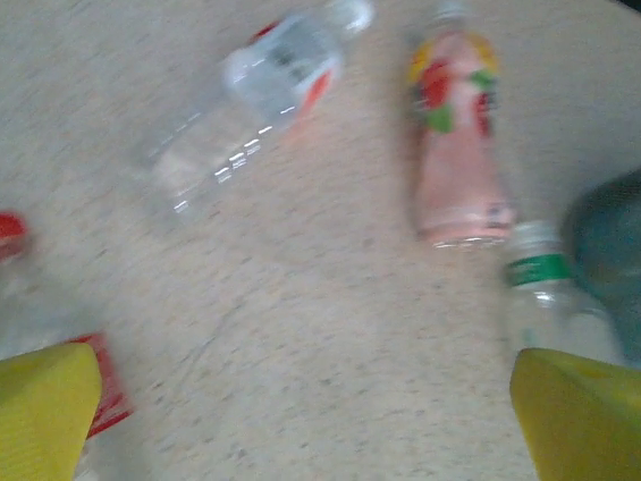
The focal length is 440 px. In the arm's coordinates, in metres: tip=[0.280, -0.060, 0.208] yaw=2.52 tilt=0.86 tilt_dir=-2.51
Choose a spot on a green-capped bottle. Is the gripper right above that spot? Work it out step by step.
Green-capped bottle: at (545, 288)
Where the gripper would land: (194, 363)
Error right in the image ~ 0.245 m
Error up in the image ~ 0.054 m
Image right, in the arm's axes = (cos(yaw), sin(yaw)) = (cos(2.52), sin(2.52)) = (-0.813, 0.582)
Image up, in the arm's axes = (-sin(yaw), cos(yaw)) = (-0.582, -0.813)
Move = error right * image right + error up * image up = 0.245 * (-0.813, 0.582) + 0.054 * (-0.582, -0.813) = (-0.231, 0.099) m
New position = tip + move = (0.280, -0.060) + (-0.231, 0.099) = (0.049, 0.039) m
Length of the move = sqrt((-0.231)**2 + 0.099**2) = 0.251 m
Lined up (within 0.02 m)? 0.251 >= 0.02, so no
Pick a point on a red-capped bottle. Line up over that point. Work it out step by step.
Red-capped bottle: at (2, 266)
Where the gripper would land: (194, 363)
Error right in the image ~ -0.108 m
Error up in the image ~ 0.047 m
Image right, in the arm's axes = (cos(yaw), sin(yaw)) = (cos(2.52), sin(2.52)) = (-0.813, 0.582)
Image up, in the arm's axes = (-sin(yaw), cos(yaw)) = (-0.582, -0.813)
Move = error right * image right + error up * image up = -0.108 * (-0.813, 0.582) + 0.047 * (-0.582, -0.813) = (0.060, -0.101) m
New position = tip + move = (0.280, -0.060) + (0.060, -0.101) = (0.340, -0.161) m
Length of the move = sqrt(0.060**2 + (-0.101)**2) = 0.117 m
Lined up already (within 0.02 m)? 0.117 >= 0.02, so no
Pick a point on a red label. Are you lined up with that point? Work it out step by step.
Red label: at (318, 87)
Where the gripper would land: (194, 363)
Error right in the image ~ 0.062 m
Error up in the image ~ 0.177 m
Image right, in the arm's axes = (cos(yaw), sin(yaw)) = (cos(2.52), sin(2.52)) = (-0.813, 0.582)
Image up, in the arm's axes = (-sin(yaw), cos(yaw)) = (-0.582, -0.813)
Move = error right * image right + error up * image up = 0.062 * (-0.813, 0.582) + 0.177 * (-0.582, -0.813) = (-0.153, -0.108) m
New position = tip + move = (0.280, -0.060) + (-0.153, -0.108) = (0.127, -0.168) m
Length of the move = sqrt((-0.153)**2 + (-0.108)**2) = 0.187 m
Lined up (within 0.02 m)? 0.187 >= 0.02, so no
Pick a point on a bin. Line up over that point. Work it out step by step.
Bin: at (629, 254)
Where the gripper would land: (194, 363)
Error right in the image ~ 0.299 m
Error up in the image ~ 0.077 m
Image right, in the arm's axes = (cos(yaw), sin(yaw)) = (cos(2.52), sin(2.52)) = (-0.813, 0.582)
Image up, in the arm's axes = (-sin(yaw), cos(yaw)) = (-0.582, -0.813)
Move = error right * image right + error up * image up = 0.299 * (-0.813, 0.582) + 0.077 * (-0.582, -0.813) = (-0.288, 0.111) m
New position = tip + move = (0.280, -0.060) + (-0.288, 0.111) = (-0.008, 0.051) m
Length of the move = sqrt((-0.288)**2 + 0.111**2) = 0.309 m
Lined up already (within 0.02 m)? 0.309 >= 0.02, so no
